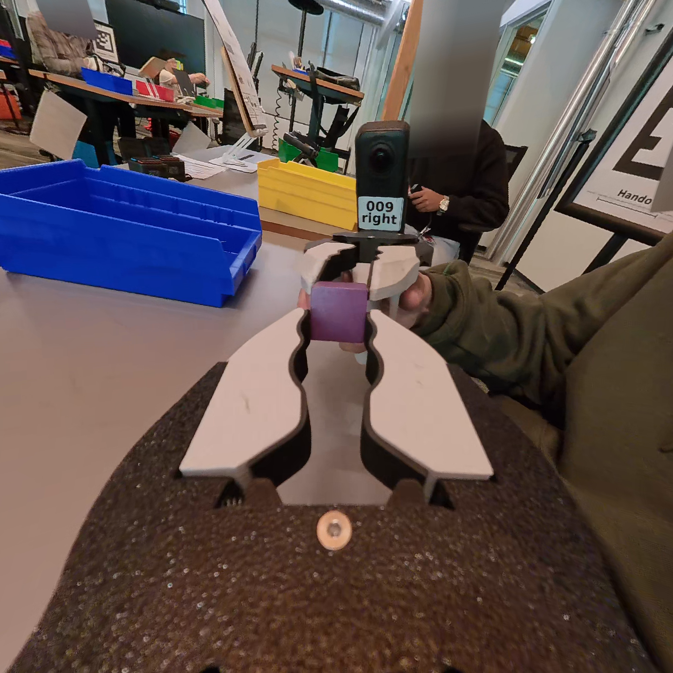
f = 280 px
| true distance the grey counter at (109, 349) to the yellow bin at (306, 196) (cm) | 60.2 |
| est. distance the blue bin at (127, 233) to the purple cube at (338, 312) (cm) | 32.3 |
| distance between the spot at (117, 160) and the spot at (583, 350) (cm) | 418.9 |
